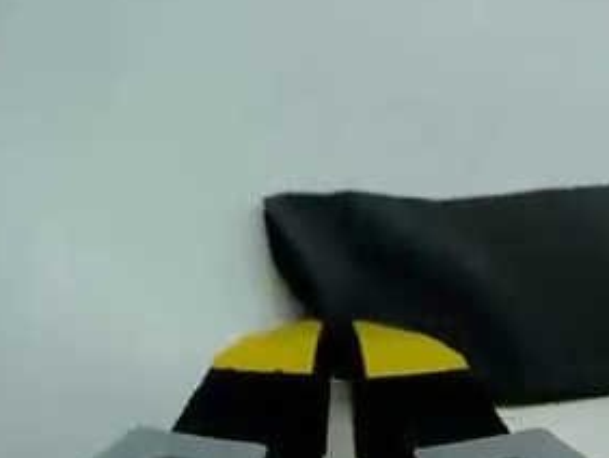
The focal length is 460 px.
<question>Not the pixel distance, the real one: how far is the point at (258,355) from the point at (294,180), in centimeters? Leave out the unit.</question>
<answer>11.8</answer>
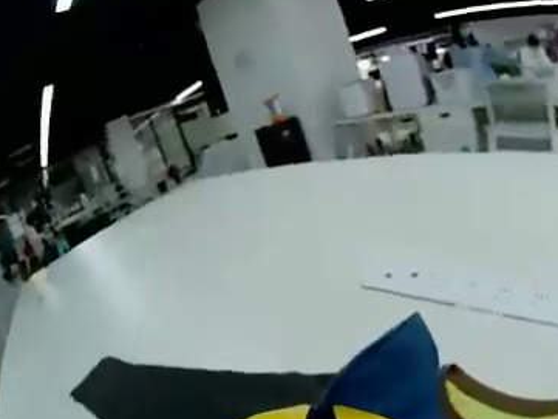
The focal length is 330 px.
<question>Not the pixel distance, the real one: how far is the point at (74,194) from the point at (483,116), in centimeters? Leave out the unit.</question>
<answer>554.0</answer>
